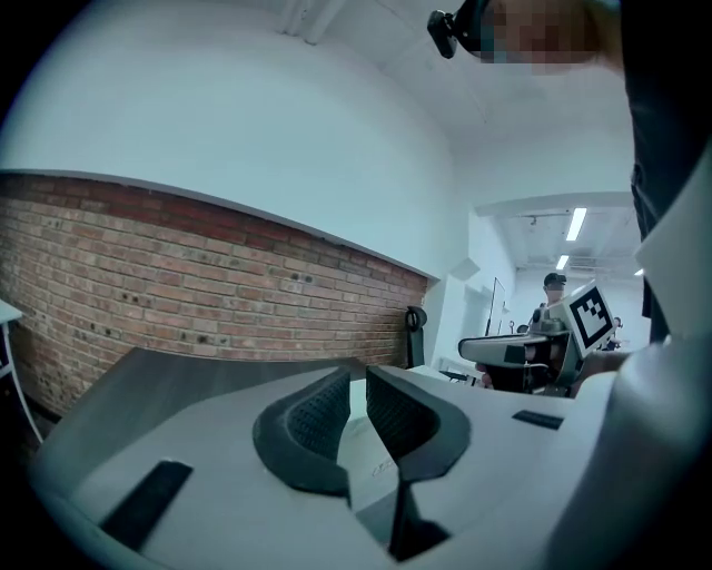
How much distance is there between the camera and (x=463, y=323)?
1.854 meters

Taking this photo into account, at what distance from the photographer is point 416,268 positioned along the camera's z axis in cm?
116.9

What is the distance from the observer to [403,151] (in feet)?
3.367

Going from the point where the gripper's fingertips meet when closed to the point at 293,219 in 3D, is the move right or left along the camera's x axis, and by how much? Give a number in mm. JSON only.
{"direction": "left", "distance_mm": 278}

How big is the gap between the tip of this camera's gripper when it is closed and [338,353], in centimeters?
96.0

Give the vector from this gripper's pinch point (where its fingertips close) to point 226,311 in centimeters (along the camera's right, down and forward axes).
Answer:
(-59.1, 6.9, 52.2)

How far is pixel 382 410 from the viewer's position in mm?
84

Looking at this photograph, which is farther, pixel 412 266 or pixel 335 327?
pixel 412 266

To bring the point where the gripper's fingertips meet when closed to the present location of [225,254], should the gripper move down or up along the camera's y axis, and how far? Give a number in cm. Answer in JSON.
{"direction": "up", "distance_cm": 18.2}

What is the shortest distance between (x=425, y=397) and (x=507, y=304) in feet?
18.425

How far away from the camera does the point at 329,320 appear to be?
939 mm

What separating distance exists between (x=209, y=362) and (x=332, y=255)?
0.804 metres

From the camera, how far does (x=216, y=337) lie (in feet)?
1.981

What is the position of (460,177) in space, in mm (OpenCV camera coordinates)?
(1079, -1119, 1428)

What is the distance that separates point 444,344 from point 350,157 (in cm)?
159.1

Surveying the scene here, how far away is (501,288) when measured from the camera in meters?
2.300

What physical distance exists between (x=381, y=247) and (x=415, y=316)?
0.526 metres

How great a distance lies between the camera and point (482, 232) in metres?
1.449

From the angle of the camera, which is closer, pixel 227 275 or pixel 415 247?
pixel 227 275

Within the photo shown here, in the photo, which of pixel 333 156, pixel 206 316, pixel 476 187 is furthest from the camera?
pixel 476 187

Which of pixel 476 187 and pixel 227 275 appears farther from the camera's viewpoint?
pixel 476 187

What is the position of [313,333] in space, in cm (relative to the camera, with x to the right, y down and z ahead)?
(-24.2, 27.3, 88.4)

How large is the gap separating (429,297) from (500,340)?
4.535ft

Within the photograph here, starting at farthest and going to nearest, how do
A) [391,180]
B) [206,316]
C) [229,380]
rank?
[391,180] > [206,316] > [229,380]

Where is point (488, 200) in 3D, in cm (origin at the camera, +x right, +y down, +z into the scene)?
(117.8, -74.3, 118.5)

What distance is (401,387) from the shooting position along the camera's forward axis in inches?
2.95

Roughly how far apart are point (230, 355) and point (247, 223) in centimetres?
62.0
